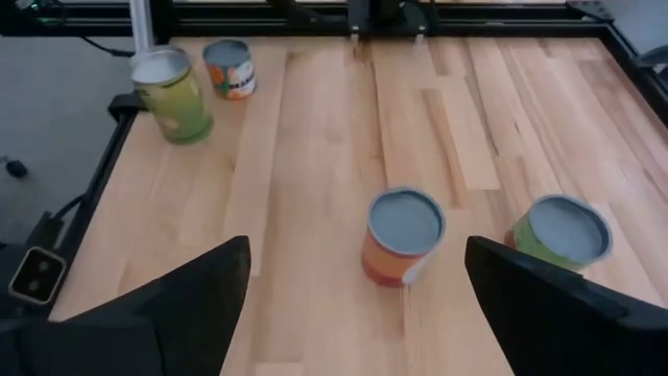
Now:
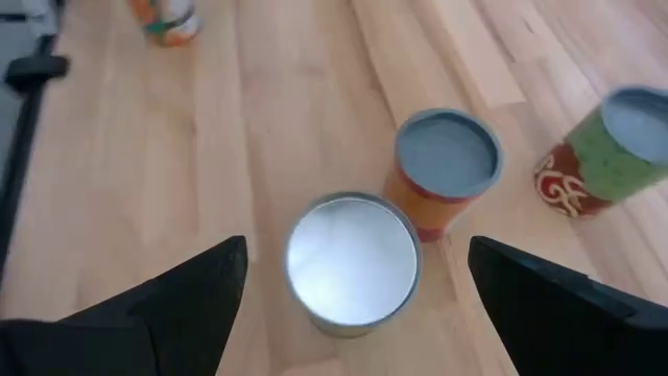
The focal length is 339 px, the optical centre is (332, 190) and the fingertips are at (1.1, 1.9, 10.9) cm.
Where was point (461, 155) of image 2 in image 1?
[417, 224]
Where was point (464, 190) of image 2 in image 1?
[416, 250]
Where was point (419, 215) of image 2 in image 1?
[380, 265]
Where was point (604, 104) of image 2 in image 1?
[533, 206]
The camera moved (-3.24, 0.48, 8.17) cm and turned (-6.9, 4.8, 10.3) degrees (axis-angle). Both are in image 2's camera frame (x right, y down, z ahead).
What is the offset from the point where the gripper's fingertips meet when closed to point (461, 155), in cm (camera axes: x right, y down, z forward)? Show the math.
Match in image 1: (417, 224)
Lens distortion: small
With the camera's turn undone = (417, 224) rotated by (6.9, -4.8, -10.3) degrees = (388, 170)
Disparity in x = 388 − 461 = -73 px
Pixels from centre = 388 − 332 = 56 px
Depth = (focal length × move right − pixels from centre × move ahead) / disparity = (339 × (-3.24) − 56 × 8.17) / (-73) = (-1098.36 − 457.52) / (-73) = -1555.88 / (-73) = 21.3 cm
Right of the camera = (x − centre x) × depth / focal length = (461 − 332) × 21.3 / 339 = 8.1 cm
Down from the camera = (y − centre y) × depth / focal length = (155 − 190) × 21.3 / 339 = -2.2 cm
Offset = (right, down, depth) − fingertips = (8.1, -2.2, 21.3) − (1.1, 1.9, 10.9) = (7.0, -4.1, 10.4) cm
Between the fingers? no
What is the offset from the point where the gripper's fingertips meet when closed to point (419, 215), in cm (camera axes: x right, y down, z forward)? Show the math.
Match in image 1: (380, 265)
Lens distortion: small
With the camera's turn undone = (380, 265) rotated by (6.9, -4.8, -10.3) degrees = (359, 216)
Disparity in x = 359 − 419 = -60 px
Pixels from centre = 359 − 332 = 27 px
Depth = (focal length × move right − pixels from centre × move ahead) / disparity = (339 × (-3.24) − 27 × 8.17) / (-60) = (-1098.36 − 220.59) / (-60) = -1318.95 / (-60) = 22.0 cm
Right of the camera = (x − centre x) × depth / focal length = (419 − 332) × 22.0 / 339 = 5.6 cm
Down from the camera = (y − centre y) × depth / focal length = (215 − 190) × 22.0 / 339 = 1.6 cm
Offset = (right, down, depth) − fingertips = (5.6, 1.6, 22.0) − (1.1, 1.9, 10.9) = (4.5, -0.3, 11.1) cm
Between the fingers? no
